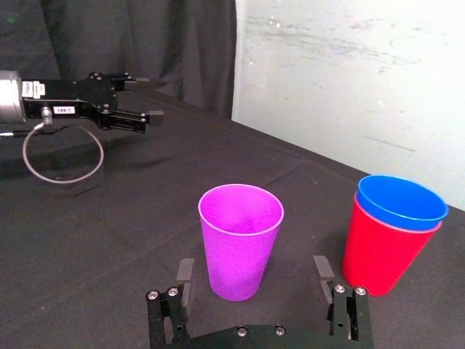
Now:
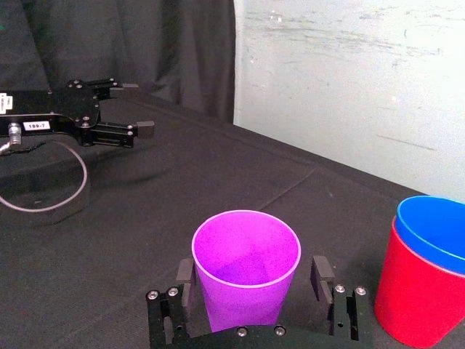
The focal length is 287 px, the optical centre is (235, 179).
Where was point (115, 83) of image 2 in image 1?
[129, 77]
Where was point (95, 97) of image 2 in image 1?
[113, 88]
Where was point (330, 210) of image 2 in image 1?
[314, 194]
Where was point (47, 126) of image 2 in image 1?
[73, 111]
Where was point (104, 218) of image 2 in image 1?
[117, 193]
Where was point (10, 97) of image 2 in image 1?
[42, 85]
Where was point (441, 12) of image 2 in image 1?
[422, 27]
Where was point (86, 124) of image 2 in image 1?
[106, 110]
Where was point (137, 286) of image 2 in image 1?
[148, 246]
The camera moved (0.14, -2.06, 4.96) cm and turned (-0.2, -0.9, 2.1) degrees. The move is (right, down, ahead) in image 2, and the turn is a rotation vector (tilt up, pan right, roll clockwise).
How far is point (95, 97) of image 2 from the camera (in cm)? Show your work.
In image 1: (113, 88)
Lens distortion: small
Corrected for the turn = (113, 88) rotated by (0.2, 0.9, -2.1) degrees = (115, 92)
Shift in x = 115 − 95 = 20 px
Pixels from centre = 115 − 235 = -120 px
Depth = (focal length × move right − pixels from centre × move ahead) / shift = (287 × 0.14 − (-120) × 4.96) / 20 = (40.18 − (-595.2)) / 20 = 635.38 / 20 = 31.8 cm
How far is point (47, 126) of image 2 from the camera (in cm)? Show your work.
In image 1: (73, 111)
Lens distortion: small
Corrected for the turn = (73, 111) rotated by (0.2, 0.9, -2.1) degrees = (76, 116)
Shift in x = 76 − 47 = 29 px
Pixels from centre = 76 − 235 = -159 px
Depth = (focal length × move right − pixels from centre × move ahead) / shift = (287 × 0.14 − (-159) × 4.96) / 29 = (40.18 − (-788.64)) / 29 = 828.82 / 29 = 28.6 cm
